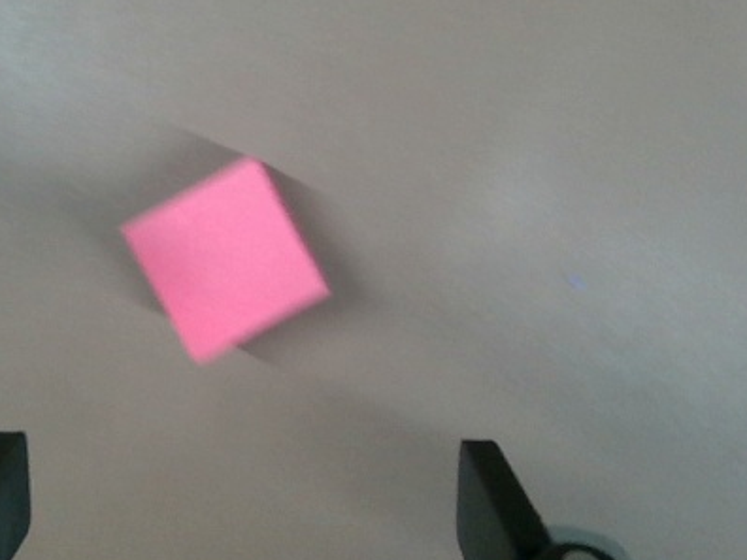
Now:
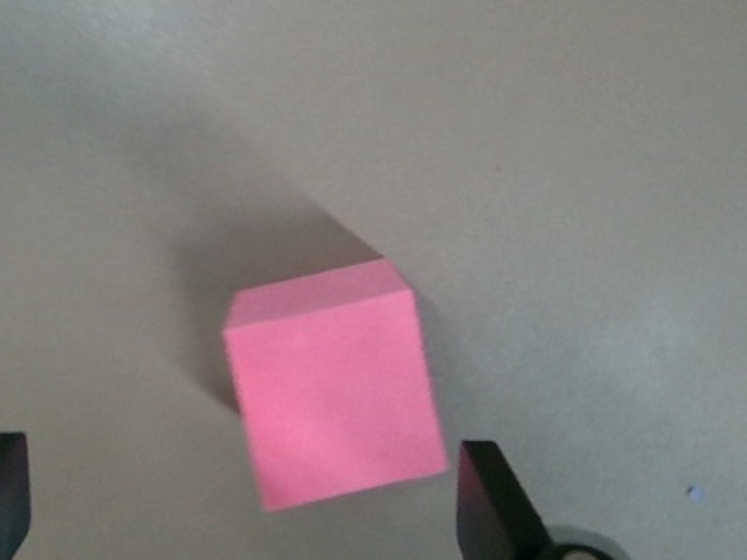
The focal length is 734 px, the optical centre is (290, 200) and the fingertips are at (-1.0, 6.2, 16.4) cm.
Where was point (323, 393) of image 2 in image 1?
[211, 256]
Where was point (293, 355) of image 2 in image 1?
[181, 234]
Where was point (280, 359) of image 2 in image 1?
[171, 238]
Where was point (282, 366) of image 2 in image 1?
[173, 243]
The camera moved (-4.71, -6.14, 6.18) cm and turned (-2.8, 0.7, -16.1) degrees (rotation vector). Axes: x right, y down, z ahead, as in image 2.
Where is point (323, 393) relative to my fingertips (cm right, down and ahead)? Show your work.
In image 1: (211, 256)
Lens distortion: small
With the camera's turn undone = (211, 256) rotated by (2.8, -0.7, 16.1) degrees = (195, 195)
Disparity in y = 195 - 393 = -198 px
Pixels from centre = 195 - 200 = -5 px
Depth = (focal length * move down - pixels from centre * move ahead) / disparity = (734 * (-6.14) - (-5) * 6.18) / (-198) = (-4506.76 - (-30.9)) / (-198) = -4475.86 / (-198) = 22.6 cm
Right of the camera = (x - centre x) * depth / focal length = (323 - 290) * 22.6 / 734 = 1.0 cm
Down from the camera = (y - centre y) * depth / focal length = (393 - 200) * 22.6 / 734 = 5.9 cm
From the fingertips = (right, down, depth) - fingertips = (1.0, 5.9, 22.6) - (-1.0, 6.2, 16.4) = (2.0, -0.3, 6.2) cm
Would the fingertips close on that exact spot? no
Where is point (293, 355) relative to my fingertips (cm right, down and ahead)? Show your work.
In image 1: (181, 234)
Lens distortion: small
With the camera's turn undone = (181, 234) rotated by (2.8, -0.7, 16.1) degrees = (172, 166)
Disparity in y = 166 - 355 = -189 px
Pixels from centre = 166 - 200 = -34 px
Depth = (focal length * move down - pixels from centre * move ahead) / disparity = (734 * (-6.14) - (-34) * 6.18) / (-189) = (-4506.76 - (-210.12)) / (-189) = -4296.64 / (-189) = 22.7 cm
Right of the camera = (x - centre x) * depth / focal length = (293 - 290) * 22.7 / 734 = 0.1 cm
Down from the camera = (y - centre y) * depth / focal length = (355 - 200) * 22.7 / 734 = 4.8 cm
From the fingertips = (right, down, depth) - fingertips = (0.1, 4.8, 22.7) - (-1.0, 6.2, 16.4) = (1.1, -1.4, 6.3) cm
Would the fingertips close on that exact spot? no
